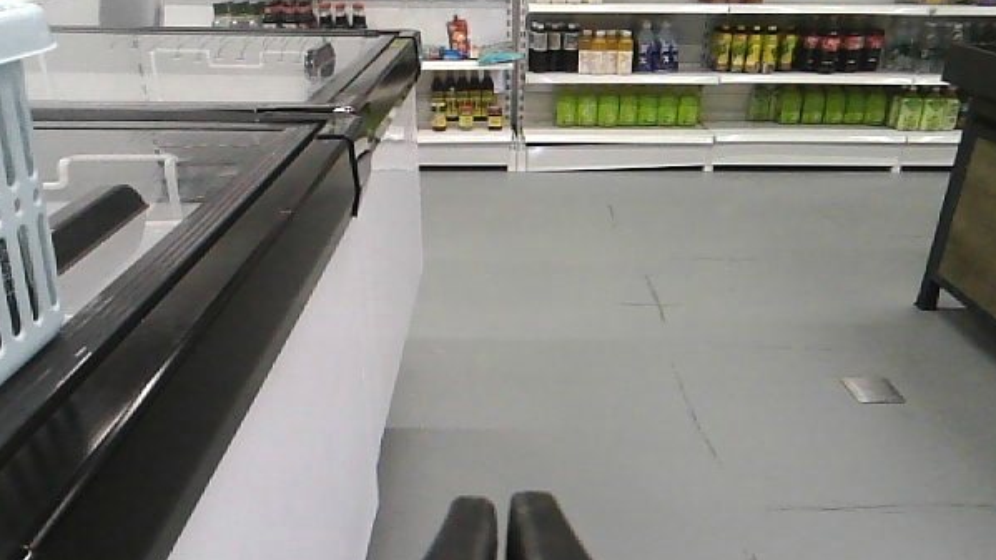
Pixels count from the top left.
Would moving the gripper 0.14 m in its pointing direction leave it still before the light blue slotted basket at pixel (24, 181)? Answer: Yep
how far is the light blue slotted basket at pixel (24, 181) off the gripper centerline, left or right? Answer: Maybe 208 mm to the left.
